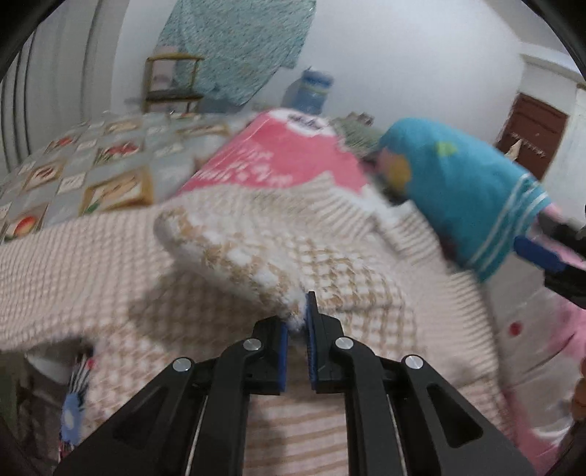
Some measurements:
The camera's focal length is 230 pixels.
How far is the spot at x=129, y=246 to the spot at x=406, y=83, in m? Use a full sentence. The distance separating the spot at x=129, y=246 and the spot at x=406, y=83 is roughly 2.170 m.
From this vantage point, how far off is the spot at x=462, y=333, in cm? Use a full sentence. From the lens, the spot at x=462, y=333 is about 22.8 cm away.
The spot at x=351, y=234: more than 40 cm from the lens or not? no
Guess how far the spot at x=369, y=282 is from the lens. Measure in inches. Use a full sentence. The spot at x=369, y=282 lies at roughly 5.7 in from the camera.
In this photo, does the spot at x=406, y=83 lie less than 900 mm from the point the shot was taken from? no
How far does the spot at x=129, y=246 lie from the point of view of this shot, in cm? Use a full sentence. The spot at x=129, y=246 sits 16.1 cm from the camera.
